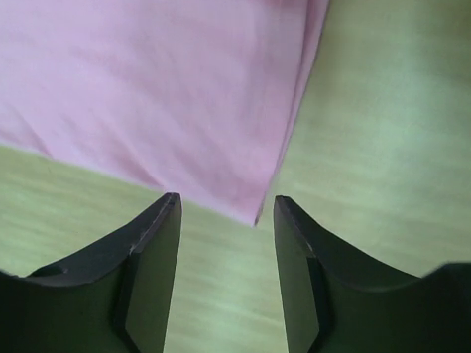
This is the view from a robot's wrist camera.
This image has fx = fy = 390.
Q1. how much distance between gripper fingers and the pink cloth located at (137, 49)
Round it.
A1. The straight-line distance between the gripper tips and the pink cloth located at (137, 49) is 11 cm.

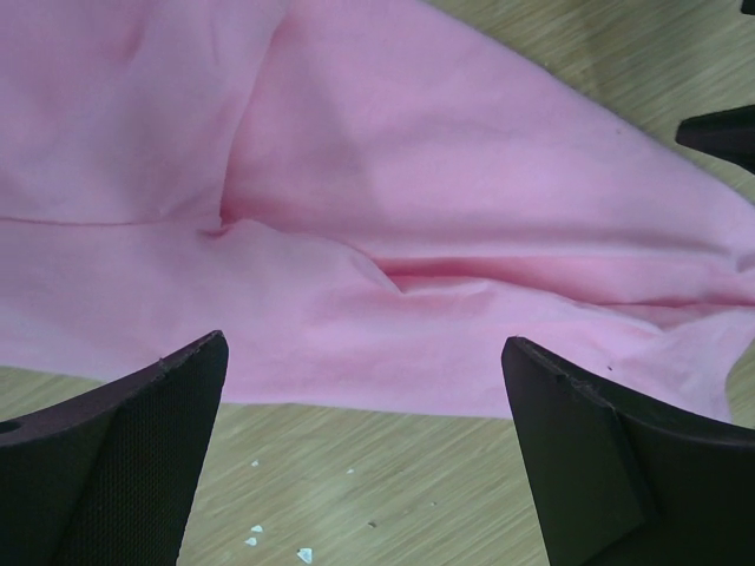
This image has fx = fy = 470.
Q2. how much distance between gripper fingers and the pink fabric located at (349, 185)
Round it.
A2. The straight-line distance between the gripper tips and the pink fabric located at (349, 185) is 9 cm.

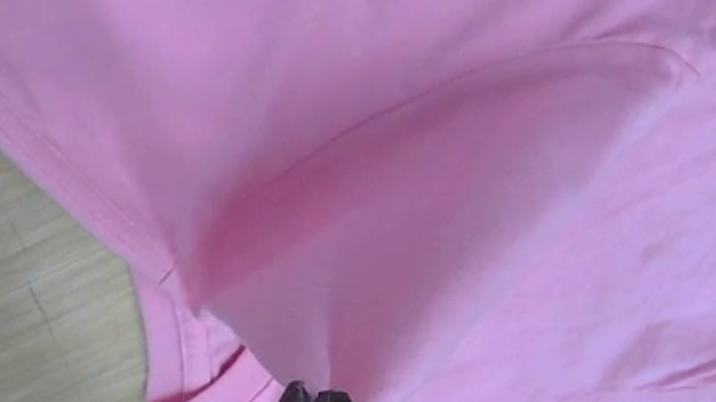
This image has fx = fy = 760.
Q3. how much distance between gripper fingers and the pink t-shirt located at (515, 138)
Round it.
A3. The straight-line distance between the gripper tips and the pink t-shirt located at (515, 138) is 15 cm.

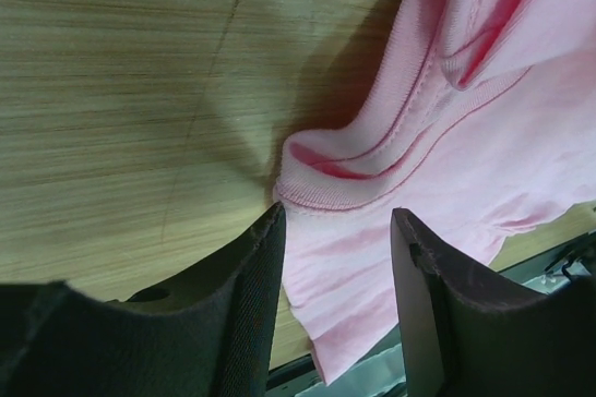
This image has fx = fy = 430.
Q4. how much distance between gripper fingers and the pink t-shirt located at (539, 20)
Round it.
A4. The straight-line distance between the gripper tips and the pink t-shirt located at (539, 20) is 8 cm.

